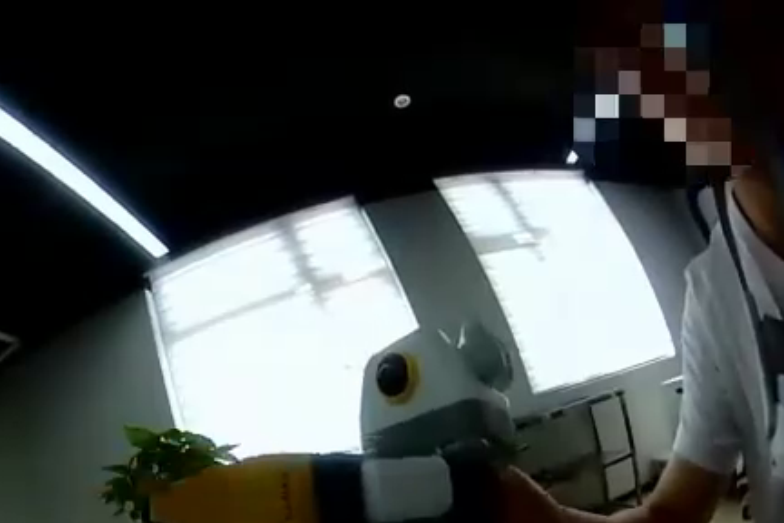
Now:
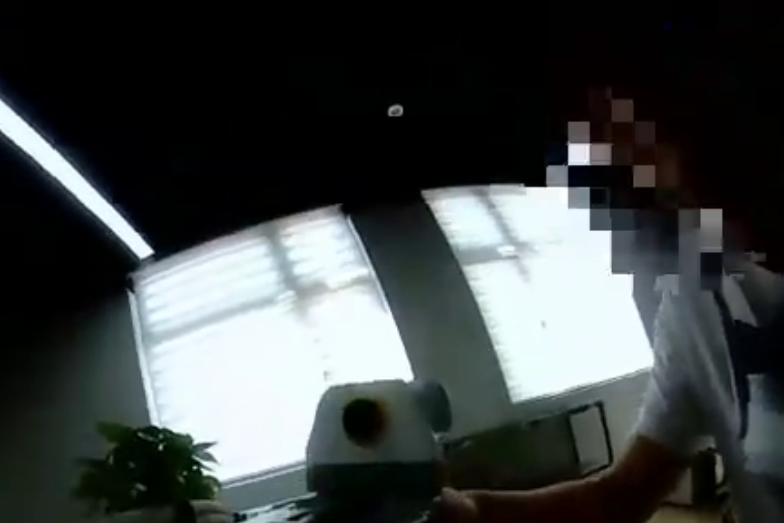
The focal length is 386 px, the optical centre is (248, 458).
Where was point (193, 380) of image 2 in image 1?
[214, 377]
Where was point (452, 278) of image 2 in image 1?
[469, 267]
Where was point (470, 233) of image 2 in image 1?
[485, 221]
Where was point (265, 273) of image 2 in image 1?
[282, 267]
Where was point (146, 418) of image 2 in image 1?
[168, 418]
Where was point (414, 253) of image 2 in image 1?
[430, 241]
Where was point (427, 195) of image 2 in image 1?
[440, 183]
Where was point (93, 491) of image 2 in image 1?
[119, 495]
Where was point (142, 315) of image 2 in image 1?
[160, 313]
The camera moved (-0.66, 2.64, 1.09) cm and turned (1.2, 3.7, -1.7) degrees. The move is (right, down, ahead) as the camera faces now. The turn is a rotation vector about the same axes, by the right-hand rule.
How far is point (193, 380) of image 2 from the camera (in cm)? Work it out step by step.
Same point in image 1: (214, 377)
Lens distortion: small
Corrected for the turn = (214, 377) rotated by (-1.2, -3.7, 1.7) degrees = (191, 383)
Shift in y = 383 - 380 = 3 px, too small to triangulate
Estimated depth ~ 271.4 cm
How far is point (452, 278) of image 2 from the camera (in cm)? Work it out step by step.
Same point in image 1: (469, 267)
Lens distortion: too large to triangulate
Estimated depth ~ 224.4 cm
